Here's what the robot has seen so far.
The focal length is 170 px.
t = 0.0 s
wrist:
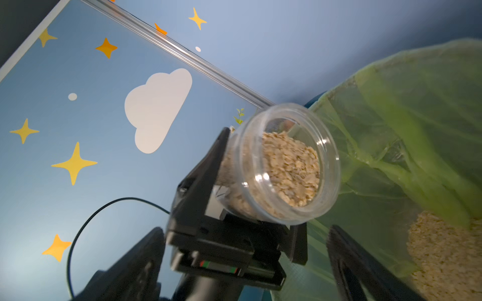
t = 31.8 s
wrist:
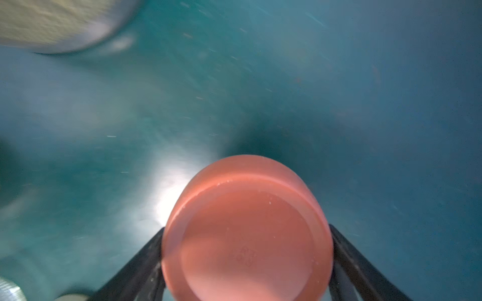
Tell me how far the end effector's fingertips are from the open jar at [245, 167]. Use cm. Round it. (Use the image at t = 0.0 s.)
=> 4 cm
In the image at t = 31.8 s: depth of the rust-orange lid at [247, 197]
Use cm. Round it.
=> 7 cm
